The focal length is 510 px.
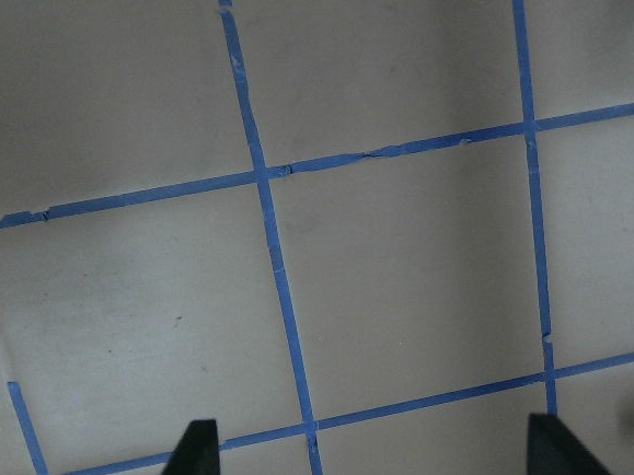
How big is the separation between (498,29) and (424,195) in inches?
5.95

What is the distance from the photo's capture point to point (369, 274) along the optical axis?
1.498ft

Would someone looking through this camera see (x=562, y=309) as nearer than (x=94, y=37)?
No

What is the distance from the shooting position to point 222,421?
0.47 metres

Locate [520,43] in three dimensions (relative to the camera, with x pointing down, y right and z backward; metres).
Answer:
(-0.165, 0.172, -0.429)

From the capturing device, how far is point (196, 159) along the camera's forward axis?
1.399ft

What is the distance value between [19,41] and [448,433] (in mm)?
506

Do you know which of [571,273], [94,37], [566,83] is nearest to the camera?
[94,37]

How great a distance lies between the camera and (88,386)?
0.46 meters

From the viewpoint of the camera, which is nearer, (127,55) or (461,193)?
(127,55)

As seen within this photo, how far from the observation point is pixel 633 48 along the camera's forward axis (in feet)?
1.43

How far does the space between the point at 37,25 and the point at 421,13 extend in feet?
0.99

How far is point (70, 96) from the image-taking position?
0.41m

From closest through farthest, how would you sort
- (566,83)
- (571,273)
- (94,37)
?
1. (94,37)
2. (566,83)
3. (571,273)

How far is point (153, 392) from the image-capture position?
1.515 ft

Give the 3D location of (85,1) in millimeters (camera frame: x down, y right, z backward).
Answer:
(-182, -178, -398)

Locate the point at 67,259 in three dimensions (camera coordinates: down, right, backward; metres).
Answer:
(0.019, -0.210, -0.434)

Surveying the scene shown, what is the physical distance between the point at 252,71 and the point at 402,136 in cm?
13.6

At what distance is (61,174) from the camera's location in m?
0.42

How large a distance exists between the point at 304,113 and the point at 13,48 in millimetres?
230

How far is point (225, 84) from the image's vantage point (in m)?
0.42

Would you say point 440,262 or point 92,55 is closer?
point 92,55

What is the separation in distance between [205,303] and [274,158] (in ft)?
0.46
